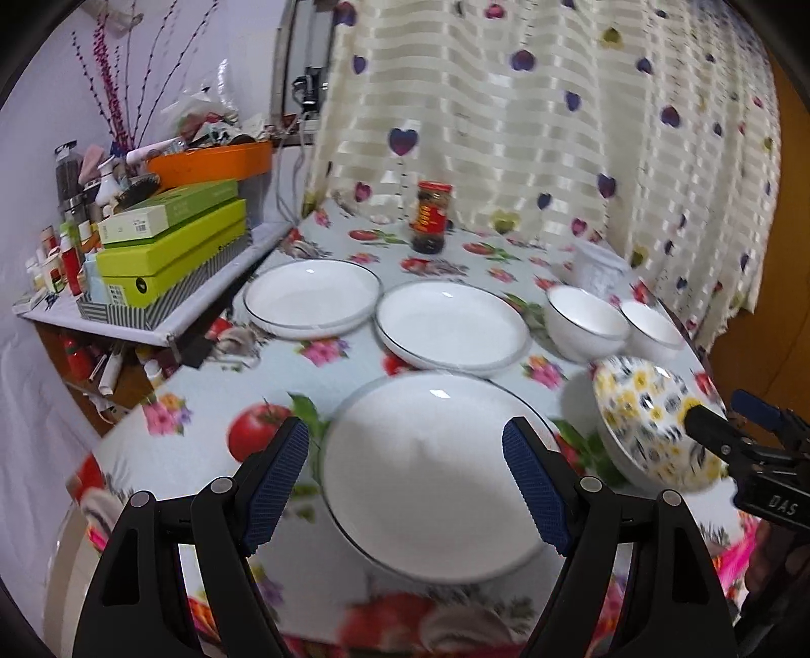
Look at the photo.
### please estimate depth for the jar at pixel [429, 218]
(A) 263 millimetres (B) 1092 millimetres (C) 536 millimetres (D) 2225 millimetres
(C) 536 millimetres

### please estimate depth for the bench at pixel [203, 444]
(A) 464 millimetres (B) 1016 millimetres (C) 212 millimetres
(C) 212 millimetres

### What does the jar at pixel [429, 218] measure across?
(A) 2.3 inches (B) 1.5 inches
(A) 2.3 inches

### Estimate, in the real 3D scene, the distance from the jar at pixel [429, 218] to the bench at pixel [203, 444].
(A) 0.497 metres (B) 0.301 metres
(A) 0.497 metres

